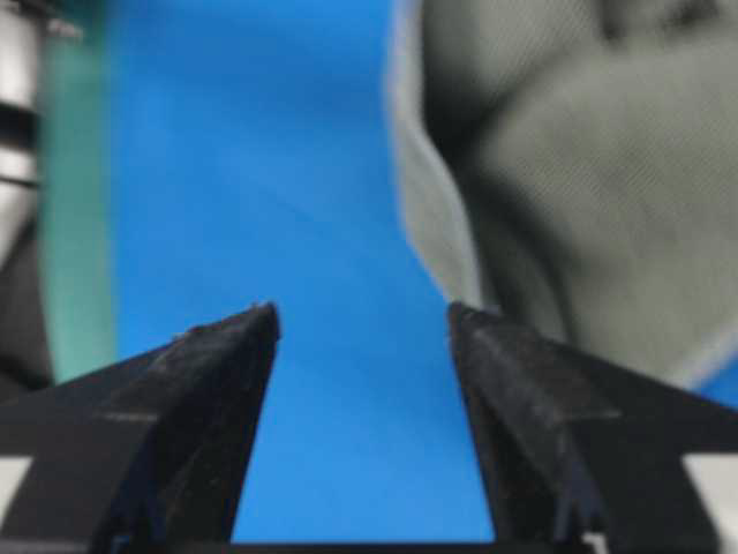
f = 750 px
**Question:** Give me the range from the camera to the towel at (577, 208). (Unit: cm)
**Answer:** 25.9 centimetres

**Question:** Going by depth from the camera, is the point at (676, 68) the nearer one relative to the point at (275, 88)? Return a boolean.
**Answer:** True

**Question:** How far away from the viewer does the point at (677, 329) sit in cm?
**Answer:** 24.8 centimetres

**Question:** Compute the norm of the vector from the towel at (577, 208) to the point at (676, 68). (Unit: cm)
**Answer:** 5.5 centimetres

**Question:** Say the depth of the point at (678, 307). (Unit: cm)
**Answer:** 24.9 centimetres

